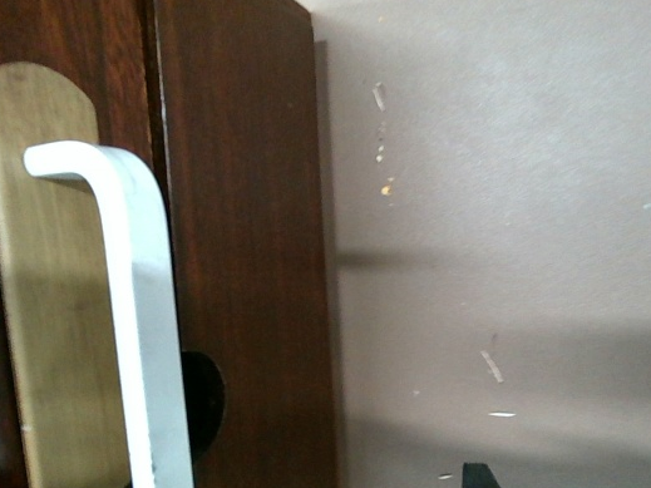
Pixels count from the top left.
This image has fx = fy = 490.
**Question:** lateral offset of the white handle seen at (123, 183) from the end effector's fingertips. Use centimeters. Leave out the unit. Positive means left.
**Answer:** +4.1

**Question:** In the tool frame, what's the up/down move from the current aim to the white handle (centimeters)? Leave out the unit. Count down as positive.
**Answer:** -9.1

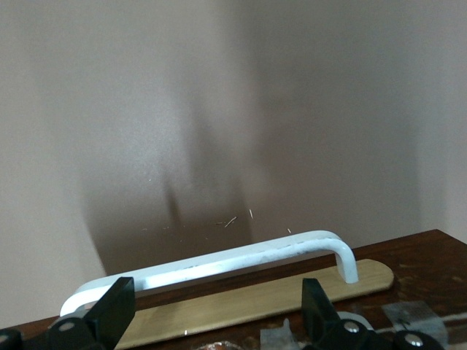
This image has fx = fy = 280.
**Question:** lateral offset of the white handle from the end effector's fingertips. Use centimeters. Leave out the unit. Positive means left.
**Answer:** -2.1

**Question:** In the tool frame, what's the up/down move from the current aim to the white handle (centimeters)? Leave out the unit. Use signs: + is down.
**Answer:** -2.0

